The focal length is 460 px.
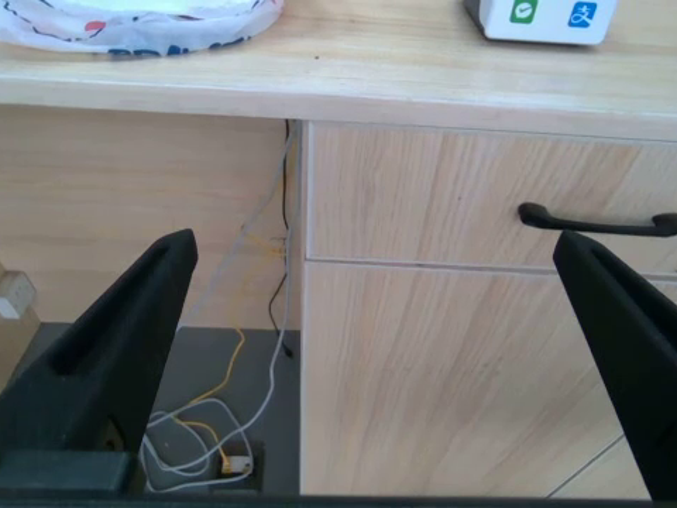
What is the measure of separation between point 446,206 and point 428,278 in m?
0.090

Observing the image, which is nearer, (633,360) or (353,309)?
(633,360)

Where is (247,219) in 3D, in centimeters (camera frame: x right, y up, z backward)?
(-18.8, 6.8, -96.1)

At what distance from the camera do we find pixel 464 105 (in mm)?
292

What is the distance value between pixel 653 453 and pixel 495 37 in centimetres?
33.5

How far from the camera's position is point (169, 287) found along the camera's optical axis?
108 mm

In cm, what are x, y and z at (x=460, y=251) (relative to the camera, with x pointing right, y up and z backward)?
(10.5, 0.1, -40.1)

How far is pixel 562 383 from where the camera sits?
53.5 cm

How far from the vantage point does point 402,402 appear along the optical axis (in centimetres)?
56.3

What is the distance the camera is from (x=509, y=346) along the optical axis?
48.6 cm

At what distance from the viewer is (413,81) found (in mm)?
304

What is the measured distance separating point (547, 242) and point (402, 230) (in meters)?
0.125

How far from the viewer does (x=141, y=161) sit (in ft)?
2.862

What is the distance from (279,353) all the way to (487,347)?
78.1 centimetres

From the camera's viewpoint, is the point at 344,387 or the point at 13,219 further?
the point at 13,219

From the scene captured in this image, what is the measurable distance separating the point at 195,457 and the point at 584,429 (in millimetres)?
799

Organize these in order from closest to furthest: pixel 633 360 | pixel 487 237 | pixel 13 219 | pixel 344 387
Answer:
1. pixel 633 360
2. pixel 487 237
3. pixel 344 387
4. pixel 13 219

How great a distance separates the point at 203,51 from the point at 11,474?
303 mm

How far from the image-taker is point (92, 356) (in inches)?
3.28

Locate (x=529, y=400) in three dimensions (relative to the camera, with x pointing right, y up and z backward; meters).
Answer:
(0.235, -0.181, -0.564)

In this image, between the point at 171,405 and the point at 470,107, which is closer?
the point at 470,107

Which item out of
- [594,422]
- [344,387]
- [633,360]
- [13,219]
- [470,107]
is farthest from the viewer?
[13,219]

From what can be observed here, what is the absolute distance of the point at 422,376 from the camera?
52.3 cm
